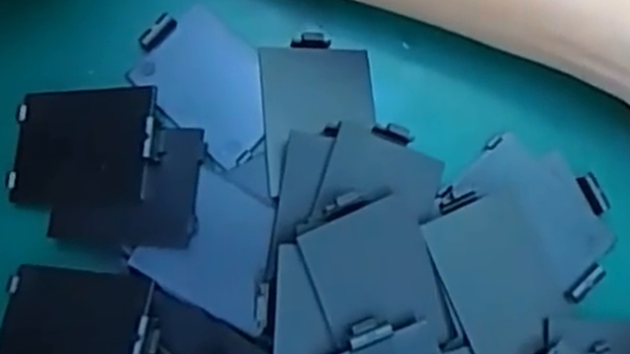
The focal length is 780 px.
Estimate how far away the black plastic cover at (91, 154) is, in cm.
30.8
